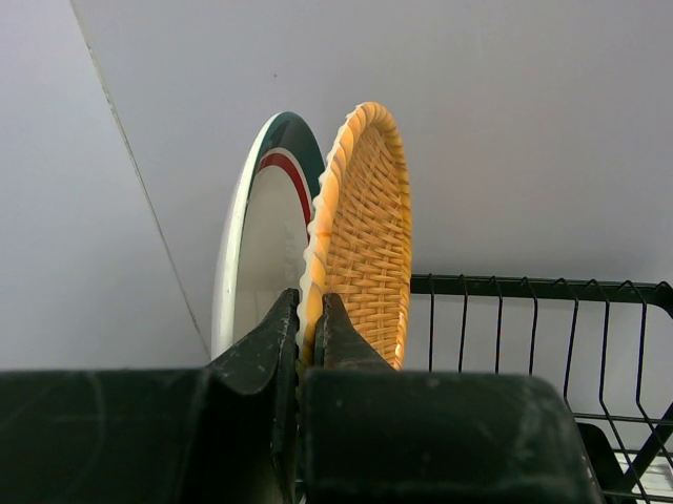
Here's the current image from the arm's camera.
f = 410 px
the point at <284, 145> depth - 8 inches.
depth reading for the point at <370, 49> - 9 inches.
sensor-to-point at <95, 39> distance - 9 inches.
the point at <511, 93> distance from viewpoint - 9 inches.
